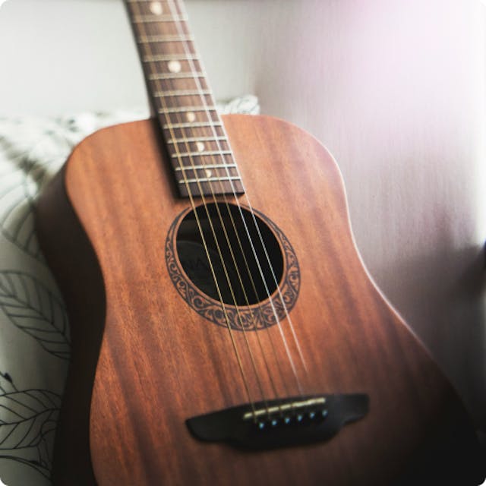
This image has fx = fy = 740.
### which is bigger between the fret wire near 205,167 and the black bridge
the black bridge

### Can the hand, opened 50 centimetres, get around the mahogany guitar body?
yes

### Quick check: width of the sound hole in centimeters? A rough figure will do. Write numbers in words.
nine centimetres

### I'd like the distance from the camera to the fret wire near 205,167. In centimeters, please. A rough figure will do. Write numbers in words.
sixty-six centimetres

### Which one is more in the foreground, the sound hole or the black bridge?
the black bridge

